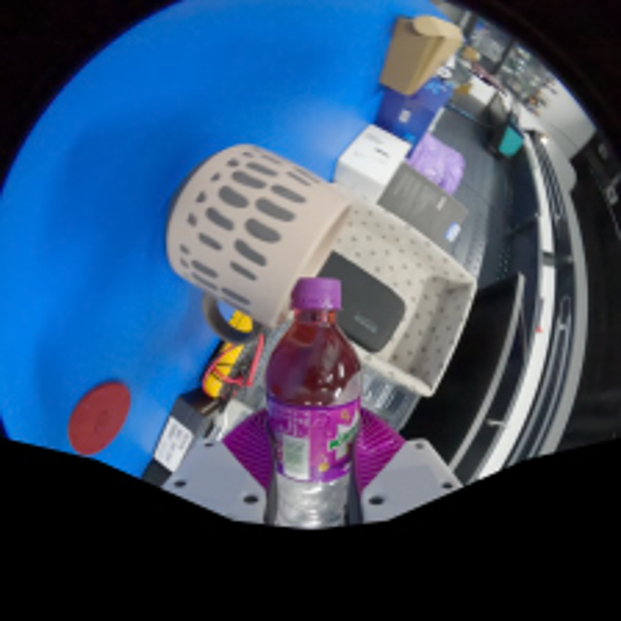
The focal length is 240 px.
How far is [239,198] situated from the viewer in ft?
0.332

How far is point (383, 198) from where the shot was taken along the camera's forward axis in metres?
0.450

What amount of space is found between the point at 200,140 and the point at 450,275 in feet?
1.547

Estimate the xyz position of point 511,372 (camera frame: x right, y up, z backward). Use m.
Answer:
(0.548, -0.173, -0.470)

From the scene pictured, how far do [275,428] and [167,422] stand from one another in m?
0.282

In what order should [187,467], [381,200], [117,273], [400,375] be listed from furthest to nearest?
[381,200] → [400,375] → [117,273] → [187,467]

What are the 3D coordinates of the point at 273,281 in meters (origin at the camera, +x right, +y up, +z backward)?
(-0.017, 0.013, -0.107)

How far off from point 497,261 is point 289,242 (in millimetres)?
948

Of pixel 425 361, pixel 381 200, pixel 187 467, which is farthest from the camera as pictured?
pixel 381 200

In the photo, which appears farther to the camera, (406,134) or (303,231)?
(406,134)

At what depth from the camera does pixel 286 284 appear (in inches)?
4.19

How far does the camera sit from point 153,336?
173 mm

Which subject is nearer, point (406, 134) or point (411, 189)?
point (406, 134)

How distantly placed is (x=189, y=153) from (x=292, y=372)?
12.6 cm

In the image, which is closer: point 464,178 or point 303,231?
point 303,231

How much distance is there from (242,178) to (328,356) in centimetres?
9.5

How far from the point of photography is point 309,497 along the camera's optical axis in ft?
0.363

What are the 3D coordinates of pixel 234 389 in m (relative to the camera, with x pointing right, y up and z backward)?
(-0.132, -0.137, -0.386)

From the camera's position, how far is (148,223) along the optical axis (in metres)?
0.103

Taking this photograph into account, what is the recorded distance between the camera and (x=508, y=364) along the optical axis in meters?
0.498

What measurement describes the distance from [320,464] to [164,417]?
0.284m

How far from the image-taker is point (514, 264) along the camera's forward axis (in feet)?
2.185

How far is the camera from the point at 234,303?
130 mm
